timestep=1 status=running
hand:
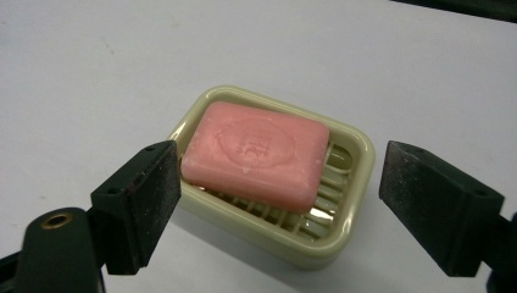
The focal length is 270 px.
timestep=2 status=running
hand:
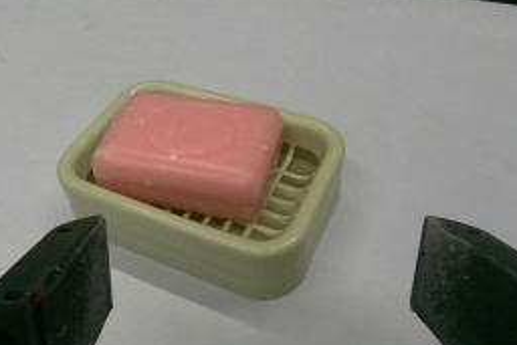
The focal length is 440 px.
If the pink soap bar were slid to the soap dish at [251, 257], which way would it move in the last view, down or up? Down.
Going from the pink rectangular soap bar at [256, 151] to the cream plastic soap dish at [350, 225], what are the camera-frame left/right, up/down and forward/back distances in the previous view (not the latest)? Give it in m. Right by 0.048 m, then down by 0.037 m, then back by 0.010 m.
